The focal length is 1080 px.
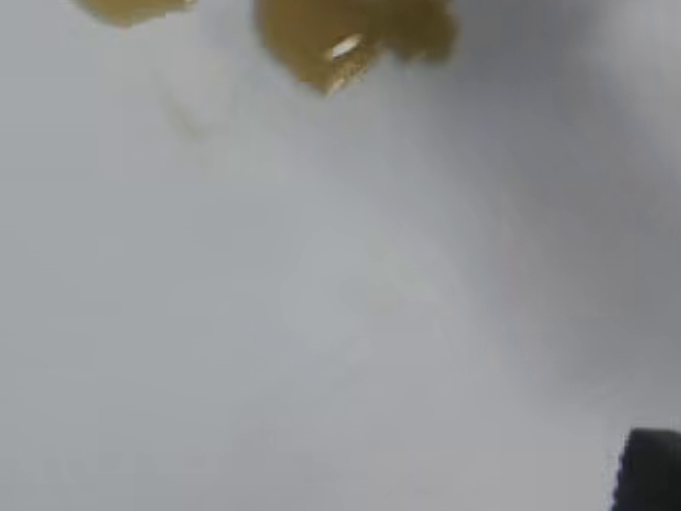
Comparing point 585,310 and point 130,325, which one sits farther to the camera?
point 585,310

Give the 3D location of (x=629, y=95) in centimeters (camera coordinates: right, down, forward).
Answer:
(8.0, -4.5, 30.9)

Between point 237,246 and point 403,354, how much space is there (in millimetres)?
54

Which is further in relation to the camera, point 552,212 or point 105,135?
point 552,212

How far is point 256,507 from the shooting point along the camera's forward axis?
0.262m

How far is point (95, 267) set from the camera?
0.800ft

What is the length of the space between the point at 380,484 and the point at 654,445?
0.549 feet

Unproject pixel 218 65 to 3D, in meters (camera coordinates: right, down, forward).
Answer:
(-0.029, -0.045, 0.256)

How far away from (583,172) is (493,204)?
0.030 m

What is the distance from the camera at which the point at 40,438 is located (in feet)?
0.784

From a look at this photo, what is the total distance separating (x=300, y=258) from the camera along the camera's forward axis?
0.876 ft

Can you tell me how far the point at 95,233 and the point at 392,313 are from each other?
3.17 inches

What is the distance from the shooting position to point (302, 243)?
0.267m

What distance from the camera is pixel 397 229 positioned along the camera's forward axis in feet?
0.915

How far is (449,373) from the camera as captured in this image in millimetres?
287

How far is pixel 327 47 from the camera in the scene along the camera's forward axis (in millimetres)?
268

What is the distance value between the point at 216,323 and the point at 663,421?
0.443ft

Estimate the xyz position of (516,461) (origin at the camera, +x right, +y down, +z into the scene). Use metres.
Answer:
(0.047, 0.056, 0.296)

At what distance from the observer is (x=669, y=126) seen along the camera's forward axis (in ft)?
1.033

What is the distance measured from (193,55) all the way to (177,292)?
0.056 metres
